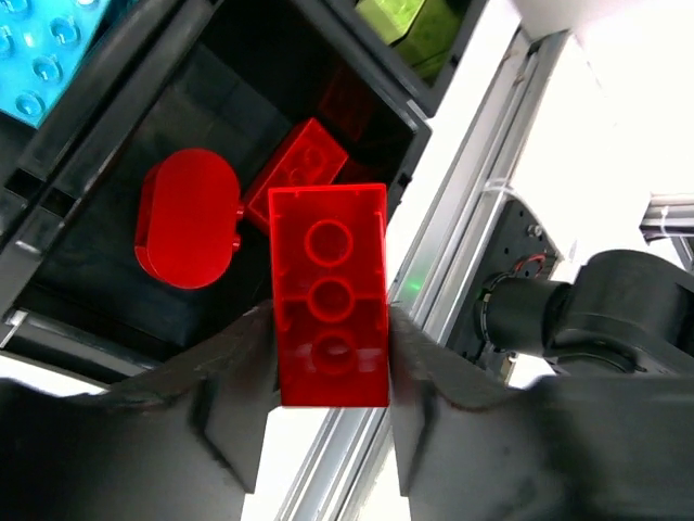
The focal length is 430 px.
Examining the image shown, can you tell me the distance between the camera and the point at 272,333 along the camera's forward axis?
139mm

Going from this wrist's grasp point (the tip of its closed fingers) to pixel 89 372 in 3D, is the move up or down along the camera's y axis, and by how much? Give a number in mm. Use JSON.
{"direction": "down", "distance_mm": 27}

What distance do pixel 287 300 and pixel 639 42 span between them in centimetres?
47.8

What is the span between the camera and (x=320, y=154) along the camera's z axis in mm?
238

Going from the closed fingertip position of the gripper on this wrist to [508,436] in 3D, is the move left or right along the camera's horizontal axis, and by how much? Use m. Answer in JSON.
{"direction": "right", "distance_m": 0.023}

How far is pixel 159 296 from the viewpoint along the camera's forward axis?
0.711 ft

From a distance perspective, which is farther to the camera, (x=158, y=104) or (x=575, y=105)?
(x=575, y=105)

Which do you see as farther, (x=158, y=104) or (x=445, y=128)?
(x=445, y=128)

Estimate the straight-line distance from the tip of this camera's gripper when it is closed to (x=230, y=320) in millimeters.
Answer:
109

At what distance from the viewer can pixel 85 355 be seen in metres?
0.165

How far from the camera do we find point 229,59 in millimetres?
224

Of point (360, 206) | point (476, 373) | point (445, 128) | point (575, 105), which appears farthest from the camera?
point (575, 105)

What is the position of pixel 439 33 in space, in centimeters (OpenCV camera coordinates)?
(5.3, -13.1, 24.0)

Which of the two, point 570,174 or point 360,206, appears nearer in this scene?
point 360,206

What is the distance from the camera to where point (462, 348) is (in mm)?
350

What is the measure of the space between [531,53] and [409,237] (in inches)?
10.69

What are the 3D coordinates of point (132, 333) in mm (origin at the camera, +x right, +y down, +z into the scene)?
(-100, 32, 199)

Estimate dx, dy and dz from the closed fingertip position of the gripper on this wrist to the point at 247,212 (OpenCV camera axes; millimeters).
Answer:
(-45, -44, 71)

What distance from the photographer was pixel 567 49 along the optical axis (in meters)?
0.427

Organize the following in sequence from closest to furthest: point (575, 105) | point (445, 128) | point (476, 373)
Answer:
point (476, 373) → point (445, 128) → point (575, 105)

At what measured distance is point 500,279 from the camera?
36.4 centimetres

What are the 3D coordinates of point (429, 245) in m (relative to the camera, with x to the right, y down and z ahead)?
(0.069, -0.015, 0.354)

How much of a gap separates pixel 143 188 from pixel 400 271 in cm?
19.4

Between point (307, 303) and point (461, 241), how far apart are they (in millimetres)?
283

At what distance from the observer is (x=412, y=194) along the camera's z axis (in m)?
0.322

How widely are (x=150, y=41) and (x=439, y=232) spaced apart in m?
0.268

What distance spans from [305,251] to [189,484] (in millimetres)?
63
